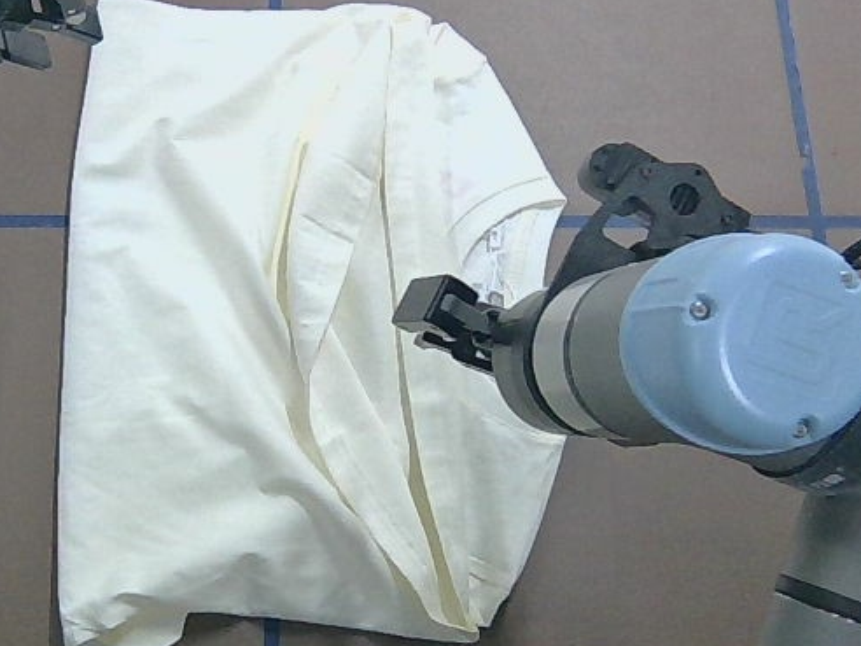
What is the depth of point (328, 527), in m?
0.792
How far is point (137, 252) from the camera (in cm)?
86.7
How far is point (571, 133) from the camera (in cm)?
93.0
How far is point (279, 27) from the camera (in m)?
0.926
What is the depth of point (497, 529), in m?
0.809
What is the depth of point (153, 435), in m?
0.824
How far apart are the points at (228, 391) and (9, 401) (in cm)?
15.7
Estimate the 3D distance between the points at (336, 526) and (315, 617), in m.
0.062
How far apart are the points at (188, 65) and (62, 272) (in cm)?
18.5
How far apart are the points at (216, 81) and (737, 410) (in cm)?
58.8
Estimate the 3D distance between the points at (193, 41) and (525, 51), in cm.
25.8
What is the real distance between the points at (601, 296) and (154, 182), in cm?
47.4
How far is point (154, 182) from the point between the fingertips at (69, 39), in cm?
16.7
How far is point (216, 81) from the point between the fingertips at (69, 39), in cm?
18.1
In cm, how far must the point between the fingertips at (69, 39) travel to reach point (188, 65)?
18.6
